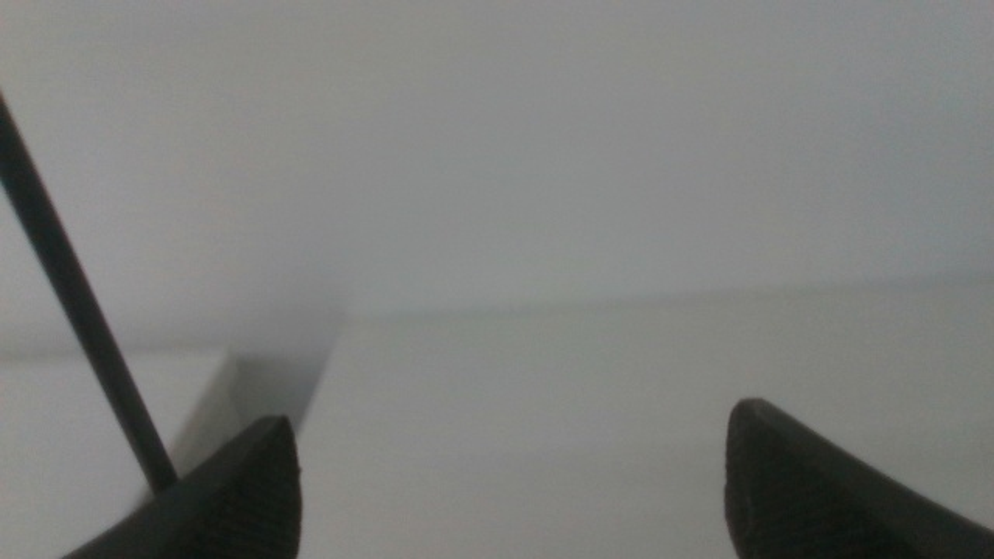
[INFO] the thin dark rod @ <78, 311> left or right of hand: left
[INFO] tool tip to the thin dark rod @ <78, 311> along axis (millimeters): 290
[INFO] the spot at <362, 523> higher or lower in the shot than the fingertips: lower
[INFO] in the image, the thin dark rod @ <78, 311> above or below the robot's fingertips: above
